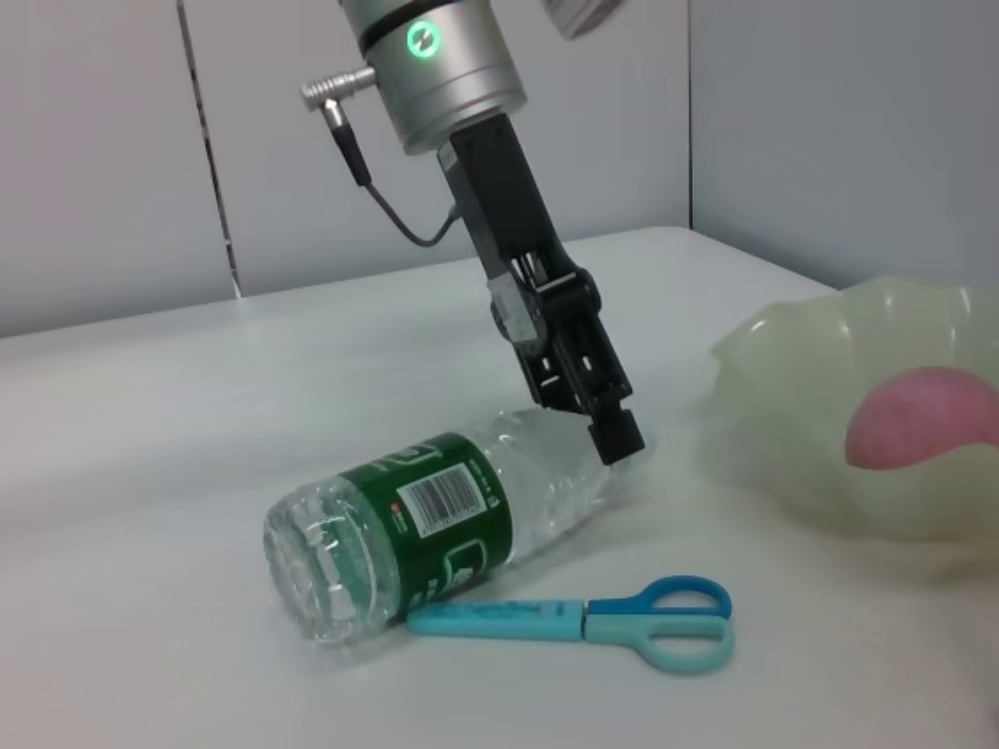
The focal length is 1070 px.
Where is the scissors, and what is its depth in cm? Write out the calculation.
Pixel: (631, 620)
Edges: (408, 625), (730, 625)
Apparent size = 730 − 408 = 322 px
True size ≈ 12.2 cm
Depth = focal length × true size / apparent size = 1070 × 12.2 / 322 = 40.5 cm
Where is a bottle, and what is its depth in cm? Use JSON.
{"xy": [376, 540], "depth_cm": 39.2}
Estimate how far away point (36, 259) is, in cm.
79.9
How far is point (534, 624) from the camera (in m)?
0.406
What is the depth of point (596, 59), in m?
0.888
